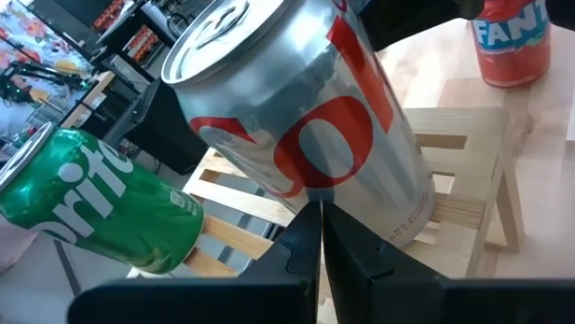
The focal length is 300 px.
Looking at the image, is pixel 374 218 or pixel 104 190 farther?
pixel 104 190

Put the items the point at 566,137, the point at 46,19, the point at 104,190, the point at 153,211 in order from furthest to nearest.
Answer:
the point at 46,19 → the point at 566,137 → the point at 153,211 → the point at 104,190

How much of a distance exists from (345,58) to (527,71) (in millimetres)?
340

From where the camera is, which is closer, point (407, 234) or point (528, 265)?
point (407, 234)

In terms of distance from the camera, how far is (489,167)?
0.143 metres

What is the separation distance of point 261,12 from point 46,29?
174.62 inches

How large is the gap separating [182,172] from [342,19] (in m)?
2.481

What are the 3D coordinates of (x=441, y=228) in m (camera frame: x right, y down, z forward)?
(0.073, 0.031, 0.141)

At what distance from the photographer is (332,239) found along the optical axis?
0.281 feet

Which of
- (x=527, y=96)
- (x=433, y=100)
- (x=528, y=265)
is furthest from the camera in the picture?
(x=433, y=100)

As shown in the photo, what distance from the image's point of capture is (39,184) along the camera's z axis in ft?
0.538

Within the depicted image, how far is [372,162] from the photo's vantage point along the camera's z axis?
10.5cm

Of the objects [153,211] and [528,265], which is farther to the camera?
[528,265]

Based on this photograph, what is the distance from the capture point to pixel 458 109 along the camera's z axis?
0.562 ft

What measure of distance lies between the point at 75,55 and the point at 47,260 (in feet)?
7.307

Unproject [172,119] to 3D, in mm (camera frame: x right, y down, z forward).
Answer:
(-862, -316, 2287)

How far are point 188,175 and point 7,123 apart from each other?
4.650 ft

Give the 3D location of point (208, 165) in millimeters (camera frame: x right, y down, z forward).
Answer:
(-78, 4, 300)

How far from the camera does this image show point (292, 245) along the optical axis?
7.1 centimetres

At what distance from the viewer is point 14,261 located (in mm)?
3611

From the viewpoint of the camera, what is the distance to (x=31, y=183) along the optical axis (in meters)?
0.163

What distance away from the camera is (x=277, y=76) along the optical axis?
8.2cm

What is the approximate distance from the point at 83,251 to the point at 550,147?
131.56 inches
